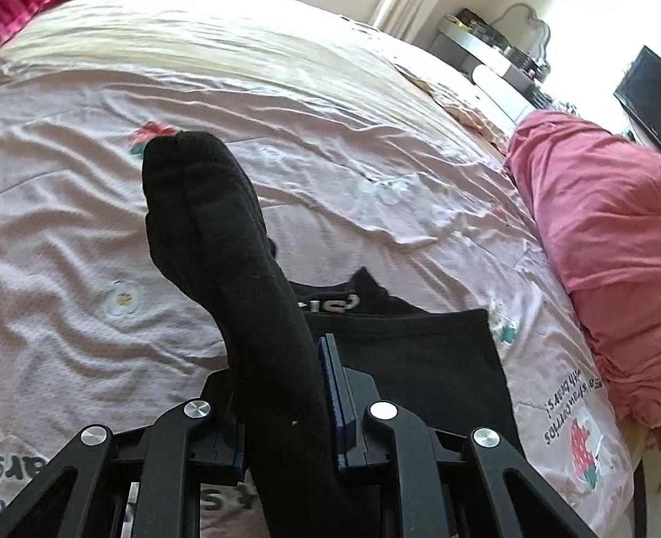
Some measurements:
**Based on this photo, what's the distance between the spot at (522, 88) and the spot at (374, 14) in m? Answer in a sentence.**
The spot at (522, 88) and the spot at (374, 14) are 1.329 meters apart.

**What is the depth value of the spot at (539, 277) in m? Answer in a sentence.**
The spot at (539, 277) appears at a camera distance of 0.548 meters.

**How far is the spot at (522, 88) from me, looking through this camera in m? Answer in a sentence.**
The range from the camera to the spot at (522, 88) is 1.970 meters.

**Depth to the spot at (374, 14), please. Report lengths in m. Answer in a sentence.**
The photo places the spot at (374, 14) at a depth of 2.232 meters.

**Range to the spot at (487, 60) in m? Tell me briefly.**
The spot at (487, 60) sits 2.034 meters from the camera.

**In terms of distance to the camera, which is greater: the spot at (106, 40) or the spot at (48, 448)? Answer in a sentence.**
As for the spot at (106, 40) and the spot at (48, 448), the farther away is the spot at (106, 40).

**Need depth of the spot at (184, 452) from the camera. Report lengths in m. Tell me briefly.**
The scene depth at the spot at (184, 452) is 0.063 meters.

